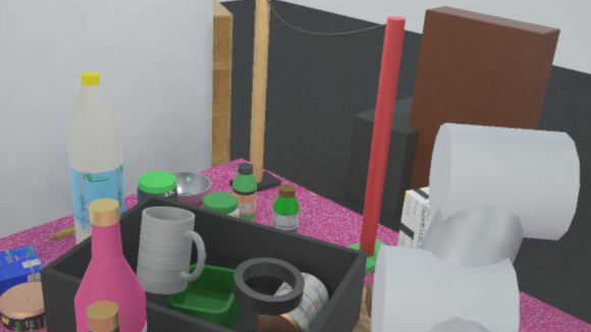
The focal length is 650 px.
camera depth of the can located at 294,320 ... 88.2cm.
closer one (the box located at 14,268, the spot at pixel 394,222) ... The box located at 14,268.
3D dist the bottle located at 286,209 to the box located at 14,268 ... 46.1cm.
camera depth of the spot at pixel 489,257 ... 58.4cm.
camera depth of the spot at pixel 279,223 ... 117.4cm.
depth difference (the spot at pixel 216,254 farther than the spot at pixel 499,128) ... 43.4cm.
